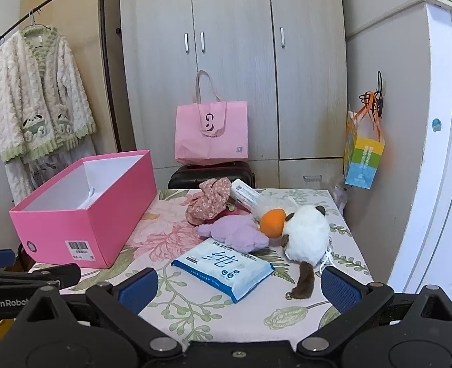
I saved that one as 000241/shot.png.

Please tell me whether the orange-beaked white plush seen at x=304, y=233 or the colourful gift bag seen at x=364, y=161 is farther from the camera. colourful gift bag
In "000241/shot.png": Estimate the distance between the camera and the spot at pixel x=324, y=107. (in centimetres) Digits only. 113.3
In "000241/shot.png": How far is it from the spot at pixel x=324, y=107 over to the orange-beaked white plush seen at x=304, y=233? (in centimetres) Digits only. 98.1
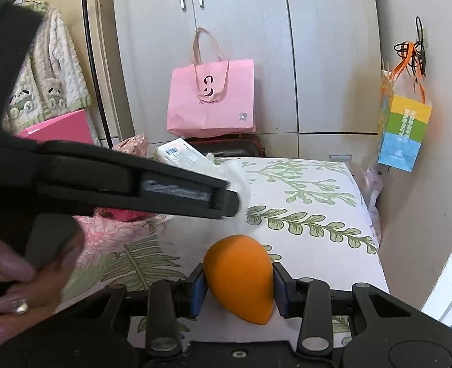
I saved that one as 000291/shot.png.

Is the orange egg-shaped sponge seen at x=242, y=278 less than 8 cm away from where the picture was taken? No
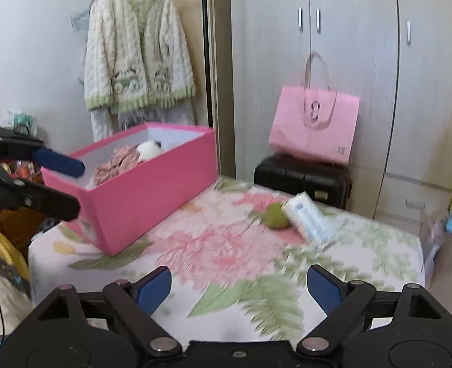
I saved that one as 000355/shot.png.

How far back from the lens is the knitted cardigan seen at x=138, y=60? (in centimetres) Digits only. 104.0
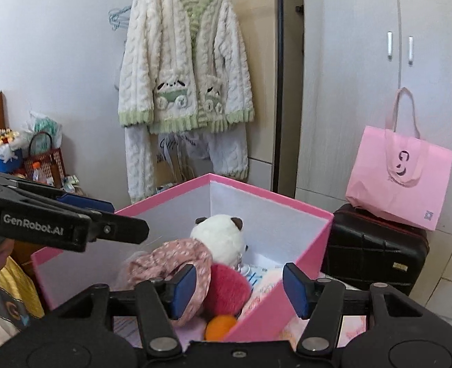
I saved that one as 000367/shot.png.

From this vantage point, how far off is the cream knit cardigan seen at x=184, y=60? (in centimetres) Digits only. 87.3
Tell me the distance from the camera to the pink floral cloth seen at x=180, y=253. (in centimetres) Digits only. 24.2
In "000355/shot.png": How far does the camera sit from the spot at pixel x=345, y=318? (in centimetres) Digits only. 6.2
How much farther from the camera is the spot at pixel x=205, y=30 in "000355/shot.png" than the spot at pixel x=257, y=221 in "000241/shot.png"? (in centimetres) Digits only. 37.5
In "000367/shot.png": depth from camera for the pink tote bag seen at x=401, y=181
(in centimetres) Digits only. 64.4
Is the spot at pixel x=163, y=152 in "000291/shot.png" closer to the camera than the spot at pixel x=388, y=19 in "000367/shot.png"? Yes
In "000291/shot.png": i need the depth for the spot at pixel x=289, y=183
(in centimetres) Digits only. 29.1
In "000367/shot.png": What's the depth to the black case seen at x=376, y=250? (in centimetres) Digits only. 64.6
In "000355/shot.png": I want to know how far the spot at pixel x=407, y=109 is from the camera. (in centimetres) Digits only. 77.7
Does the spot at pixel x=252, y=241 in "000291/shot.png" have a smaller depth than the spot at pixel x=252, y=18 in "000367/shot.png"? Yes
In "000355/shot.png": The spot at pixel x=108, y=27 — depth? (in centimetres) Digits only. 89.3
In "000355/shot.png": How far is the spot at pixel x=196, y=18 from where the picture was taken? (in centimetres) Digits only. 116.7
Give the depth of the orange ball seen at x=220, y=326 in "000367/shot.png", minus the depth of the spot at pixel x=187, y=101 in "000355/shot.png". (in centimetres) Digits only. -112.7
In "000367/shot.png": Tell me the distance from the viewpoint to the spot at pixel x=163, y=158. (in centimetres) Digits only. 150.1
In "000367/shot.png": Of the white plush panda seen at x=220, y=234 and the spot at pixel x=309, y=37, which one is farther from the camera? spot at pixel x=309, y=37
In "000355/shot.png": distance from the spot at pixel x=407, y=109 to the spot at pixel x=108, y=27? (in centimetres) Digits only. 125.9
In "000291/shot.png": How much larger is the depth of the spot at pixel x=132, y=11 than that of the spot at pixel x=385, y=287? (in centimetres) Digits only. 71.6
